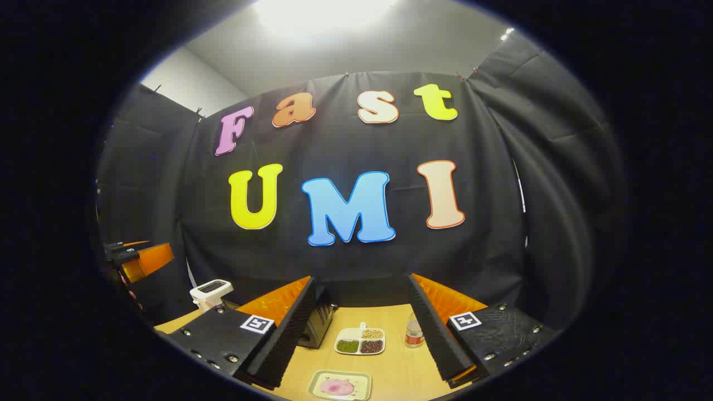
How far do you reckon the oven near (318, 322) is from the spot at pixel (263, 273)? 40.1 cm.
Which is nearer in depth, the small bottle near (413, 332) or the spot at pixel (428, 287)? The spot at pixel (428, 287).
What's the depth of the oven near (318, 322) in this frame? 43.2 cm.
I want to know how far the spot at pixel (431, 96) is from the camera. 70.6 cm.
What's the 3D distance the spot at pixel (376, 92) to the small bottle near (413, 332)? 109.8 cm.
